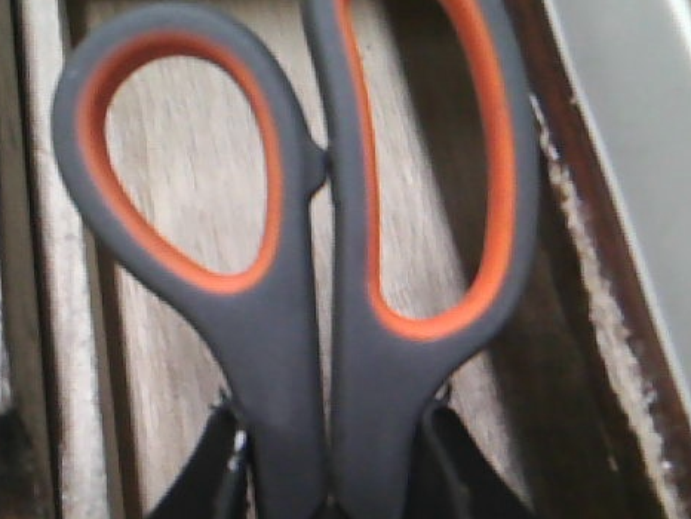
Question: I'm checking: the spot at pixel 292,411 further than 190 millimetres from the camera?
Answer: No.

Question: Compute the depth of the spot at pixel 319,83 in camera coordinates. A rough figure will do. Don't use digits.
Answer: One hundred sixteen millimetres.

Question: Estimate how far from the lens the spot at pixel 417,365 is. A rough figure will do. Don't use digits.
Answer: One hundred thirteen millimetres.

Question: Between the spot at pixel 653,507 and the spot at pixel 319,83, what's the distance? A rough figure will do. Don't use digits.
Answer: Eighty-nine millimetres.

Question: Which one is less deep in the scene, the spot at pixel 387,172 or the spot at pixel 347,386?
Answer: The spot at pixel 347,386.

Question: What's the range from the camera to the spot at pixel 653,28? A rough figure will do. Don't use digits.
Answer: One hundred seventeen millimetres.

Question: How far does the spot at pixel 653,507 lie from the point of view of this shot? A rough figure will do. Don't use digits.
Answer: One hundred twenty-six millimetres.

